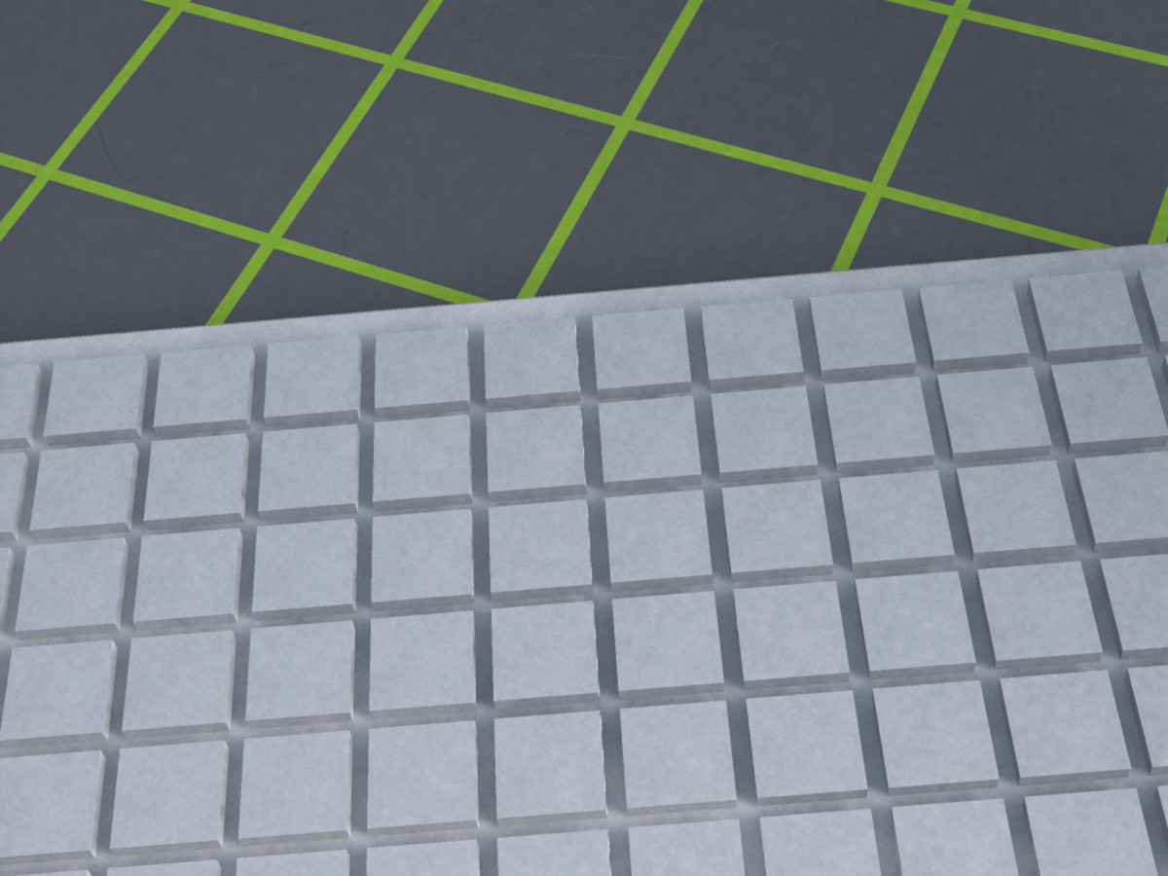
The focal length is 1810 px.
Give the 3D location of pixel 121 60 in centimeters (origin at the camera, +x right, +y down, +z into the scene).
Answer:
(-9.9, -8.1, 38.7)

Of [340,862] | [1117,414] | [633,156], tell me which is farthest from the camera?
[633,156]

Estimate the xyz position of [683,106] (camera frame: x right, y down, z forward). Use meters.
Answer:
(0.020, -0.067, 0.367)

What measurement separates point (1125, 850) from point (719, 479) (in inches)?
3.38

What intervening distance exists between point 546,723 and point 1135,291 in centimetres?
12.9

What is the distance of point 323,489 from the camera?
11.77 inches

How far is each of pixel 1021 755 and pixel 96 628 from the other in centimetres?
14.4

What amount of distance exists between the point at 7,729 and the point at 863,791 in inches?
5.12

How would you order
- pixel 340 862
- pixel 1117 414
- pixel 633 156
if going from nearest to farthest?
pixel 340 862
pixel 1117 414
pixel 633 156

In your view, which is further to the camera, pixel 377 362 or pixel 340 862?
pixel 377 362

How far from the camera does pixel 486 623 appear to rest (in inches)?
11.25

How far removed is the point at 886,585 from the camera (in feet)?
0.922

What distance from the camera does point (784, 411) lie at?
301 millimetres

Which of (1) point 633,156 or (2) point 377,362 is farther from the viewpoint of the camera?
(1) point 633,156

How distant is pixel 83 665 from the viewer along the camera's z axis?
0.929ft

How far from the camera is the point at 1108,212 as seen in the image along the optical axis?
34.3 centimetres

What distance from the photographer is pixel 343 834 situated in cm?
26.5

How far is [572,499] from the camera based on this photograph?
29.8 centimetres

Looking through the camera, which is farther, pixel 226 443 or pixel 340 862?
pixel 226 443

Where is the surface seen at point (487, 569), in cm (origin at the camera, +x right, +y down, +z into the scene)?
(-1.6, 2.1, 29.1)

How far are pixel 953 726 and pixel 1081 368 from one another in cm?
7.1

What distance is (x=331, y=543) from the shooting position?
29.3 centimetres

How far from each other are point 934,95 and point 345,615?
16.4 cm
